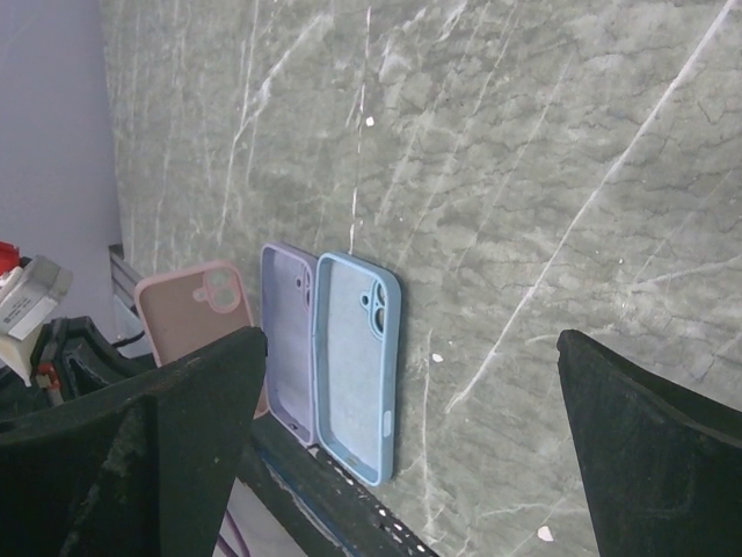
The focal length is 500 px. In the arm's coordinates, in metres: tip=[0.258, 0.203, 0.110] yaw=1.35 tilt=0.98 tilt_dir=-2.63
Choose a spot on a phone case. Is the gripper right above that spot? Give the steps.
Phone case: pixel (193, 304)
Where the gripper would land: (580, 285)
Gap right in the picture ≈ -0.280 m
Gap up in the picture ≈ -0.048 m
Picture right, in the arm's axes = (cos(yaw), sin(yaw)) = (cos(1.35), sin(1.35)) = (0.219, 0.976)
Picture up, in the arm's axes = (-sin(yaw), cos(yaw)) = (-0.976, 0.219)
Move = gap right * picture right + gap up * picture up = -0.280 * (0.219, 0.976) + (-0.048) * (-0.976, 0.219) = (-0.014, -0.284) m
New position = tip + move = (0.258, 0.203) + (-0.014, -0.284) = (0.244, -0.081) m
Length of the move = sqrt((-0.014)^2 + (-0.284)^2) = 0.284 m
Lined up (within 0.02 m)? 0.284 >= 0.02, so no
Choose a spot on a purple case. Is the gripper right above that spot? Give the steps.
Purple case: pixel (288, 266)
Where the gripper would land: (580, 285)
Gap right in the picture ≈ -0.239 m
Gap up in the picture ≈ -0.021 m, ignoring height (the point only appears above the landing spot because of the viewpoint)
Picture right, in the arm's axes = (cos(yaw), sin(yaw)) = (cos(1.35), sin(1.35)) = (0.219, 0.976)
Picture up, in the arm's axes = (-sin(yaw), cos(yaw)) = (-0.976, 0.219)
Move = gap right * picture right + gap up * picture up = -0.239 * (0.219, 0.976) + (-0.021) * (-0.976, 0.219) = (-0.032, -0.238) m
New position = tip + move = (0.258, 0.203) + (-0.032, -0.238) = (0.226, -0.035) m
Length of the move = sqrt((-0.032)^2 + (-0.238)^2) = 0.240 m
Lined up (within 0.02 m)? 0.240 >= 0.02, so no
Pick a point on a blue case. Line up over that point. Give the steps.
Blue case: pixel (356, 293)
Where the gripper would land: (580, 285)
Gap right in the picture ≈ -0.155 m
Gap up in the picture ≈ -0.028 m
Picture right, in the arm's axes = (cos(yaw), sin(yaw)) = (cos(1.35), sin(1.35)) = (0.219, 0.976)
Picture up, in the arm's axes = (-sin(yaw), cos(yaw)) = (-0.976, 0.219)
Move = gap right * picture right + gap up * picture up = -0.155 * (0.219, 0.976) + (-0.028) * (-0.976, 0.219) = (-0.007, -0.157) m
New position = tip + move = (0.258, 0.203) + (-0.007, -0.157) = (0.251, 0.046) m
Length of the move = sqrt((-0.007)^2 + (-0.157)^2) = 0.157 m
Already lined up (within 0.02 m)? 0.157 >= 0.02, so no
